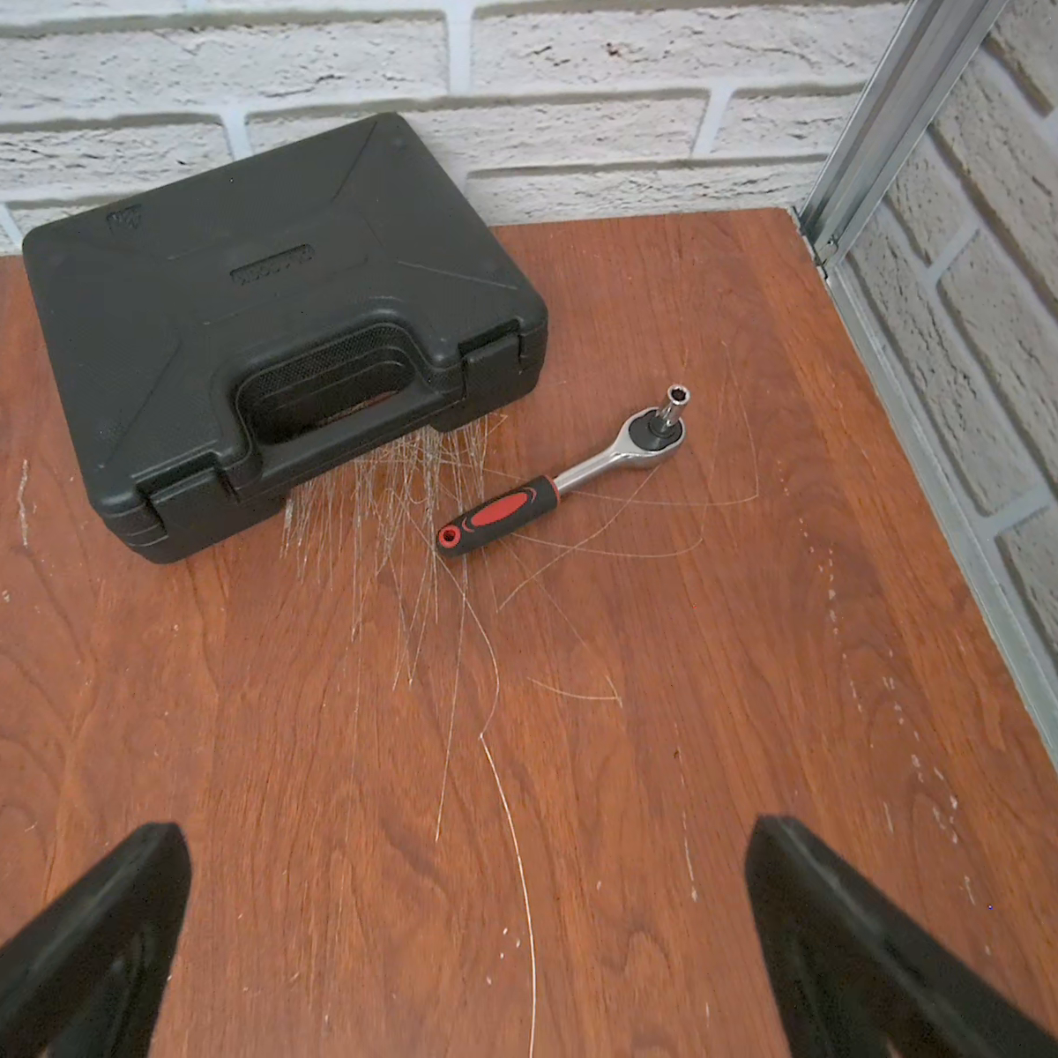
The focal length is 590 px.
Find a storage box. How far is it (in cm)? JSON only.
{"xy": [290, 306], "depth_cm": 30.4}
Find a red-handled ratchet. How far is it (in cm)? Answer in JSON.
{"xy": [654, 431], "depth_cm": 32.8}
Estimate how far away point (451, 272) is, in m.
0.316
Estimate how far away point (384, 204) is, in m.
0.339
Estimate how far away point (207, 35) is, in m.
0.342
